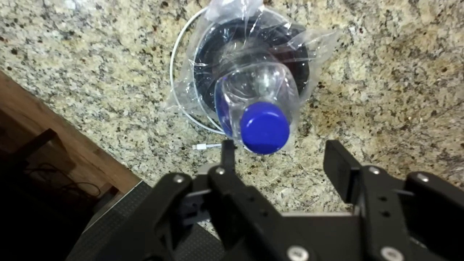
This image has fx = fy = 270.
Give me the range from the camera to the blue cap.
Looks like 15.2 cm.
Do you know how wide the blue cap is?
About 2.8 cm across.
